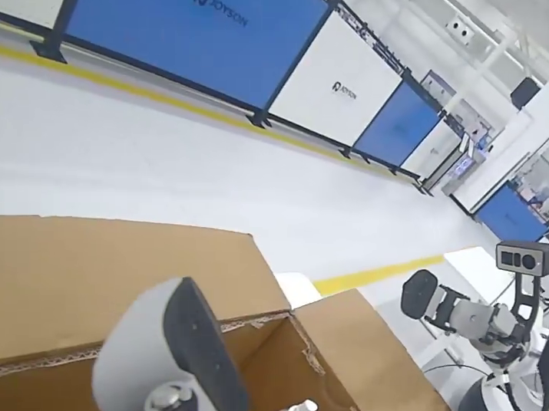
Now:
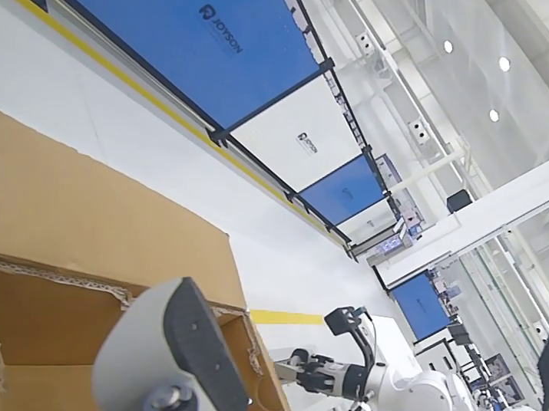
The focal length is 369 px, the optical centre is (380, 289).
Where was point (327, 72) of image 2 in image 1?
[338, 6]
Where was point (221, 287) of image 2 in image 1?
[254, 295]
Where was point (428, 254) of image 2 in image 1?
[504, 163]
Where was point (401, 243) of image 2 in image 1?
[473, 161]
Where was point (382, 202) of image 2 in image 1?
[440, 125]
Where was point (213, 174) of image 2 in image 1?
[264, 158]
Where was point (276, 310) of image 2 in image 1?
[363, 271]
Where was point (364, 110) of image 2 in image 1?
[395, 31]
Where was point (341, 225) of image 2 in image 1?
[405, 164]
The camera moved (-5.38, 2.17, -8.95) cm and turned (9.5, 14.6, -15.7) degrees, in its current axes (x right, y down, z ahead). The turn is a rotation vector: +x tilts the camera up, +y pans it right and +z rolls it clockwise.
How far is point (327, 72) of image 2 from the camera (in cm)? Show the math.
Match in image 1: (338, 6)
Lens distortion: too large to triangulate
Depth by eye ≈ 283.2 cm
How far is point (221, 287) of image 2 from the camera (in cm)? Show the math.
Match in image 1: (254, 295)
Lens distortion: small
With the camera's turn undone = (254, 295) rotated by (-9.5, -14.6, 15.7) degrees = (130, 308)
Disparity in x = 130 − 221 = -91 px
Pixels from centre = 130 − 380 = -250 px
Depth = (focal length × move right − pixels from centre × move ahead) / disparity = (369 × (-5.38) − (-250) × (-8.95)) / (-91) = (-1985.22 − 2237.5) / (-91) = -4222.72 / (-91) = 46.4 cm
